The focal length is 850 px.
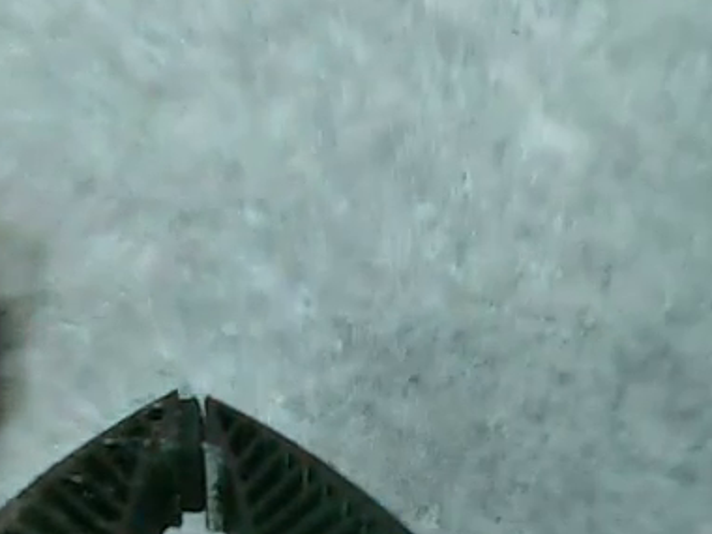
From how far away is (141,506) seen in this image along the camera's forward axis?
10.5 centimetres

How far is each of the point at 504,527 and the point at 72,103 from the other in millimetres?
131

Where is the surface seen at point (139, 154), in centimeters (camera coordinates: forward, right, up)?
(18.1, -4.6, 2.4)

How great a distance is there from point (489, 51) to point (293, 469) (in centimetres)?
11.9

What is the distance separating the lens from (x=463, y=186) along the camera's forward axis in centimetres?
19.5

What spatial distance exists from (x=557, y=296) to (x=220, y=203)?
0.08 metres

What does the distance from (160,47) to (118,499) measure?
0.11m

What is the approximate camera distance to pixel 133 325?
177mm

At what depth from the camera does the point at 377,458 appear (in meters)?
0.18

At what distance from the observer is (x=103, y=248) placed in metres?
0.18

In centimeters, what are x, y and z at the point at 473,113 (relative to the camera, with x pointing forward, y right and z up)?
(19.7, 2.6, 3.4)

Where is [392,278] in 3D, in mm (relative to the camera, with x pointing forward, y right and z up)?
(190, 8, -3)

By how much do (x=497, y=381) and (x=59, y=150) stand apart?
0.354 feet

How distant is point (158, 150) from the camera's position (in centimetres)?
18.1

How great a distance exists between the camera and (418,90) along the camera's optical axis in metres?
0.20

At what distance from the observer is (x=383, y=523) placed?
0.340 ft

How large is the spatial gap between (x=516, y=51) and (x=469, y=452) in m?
0.09

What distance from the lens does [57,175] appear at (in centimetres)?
17.7
